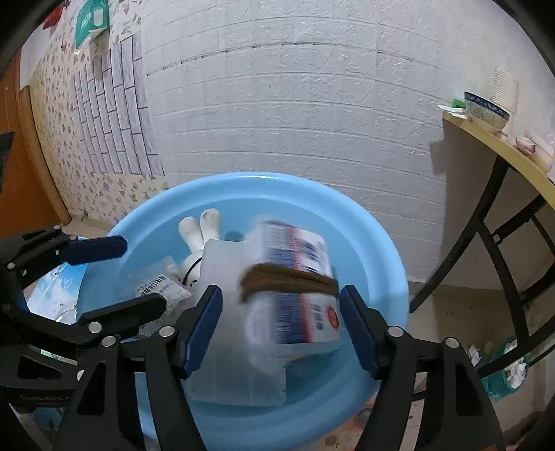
Looking at this photo, what's the depth of the point at <113, 154> (m)? Return JSON.

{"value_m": 0.704}

Where along the depth axis is the point at <200, 349>, counting from the camera (m)? Return JSON.

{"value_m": 0.076}

Does the point at <254, 122> fall at a range of less than 0.7 m from the camera? Return JSON.

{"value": true}

How far back from the lens is the point at <168, 289> (m)? Return JSON.

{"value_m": 0.144}

Which has the larger depth value, the point at <349, 154> or the point at <309, 329>? Return JSON.

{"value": "point at <349, 154>"}

how far away is the point at <317, 61> from the camera in this shot
Use m. Return JSON.

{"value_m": 0.372}

Distance from the point at <254, 122> to the point at <317, 61> (m)? Return JSON.

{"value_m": 0.239}

Q: distance between the point at <168, 289> and the point at <200, 349> (m)? Return JSON.

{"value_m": 0.086}

